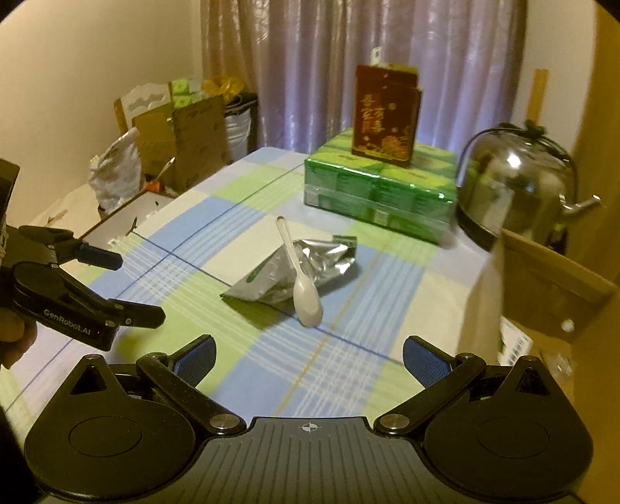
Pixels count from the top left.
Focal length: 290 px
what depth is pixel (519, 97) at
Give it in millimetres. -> Approx. 793 millimetres.
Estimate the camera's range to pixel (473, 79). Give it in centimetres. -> Approx. 90.2 centimetres.
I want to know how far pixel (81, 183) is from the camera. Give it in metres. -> Approx. 1.140 metres.
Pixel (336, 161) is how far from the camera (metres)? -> Approx. 0.463 metres.
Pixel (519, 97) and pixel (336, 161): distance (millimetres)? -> Approx. 1015 millimetres.
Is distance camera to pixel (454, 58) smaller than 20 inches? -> No.
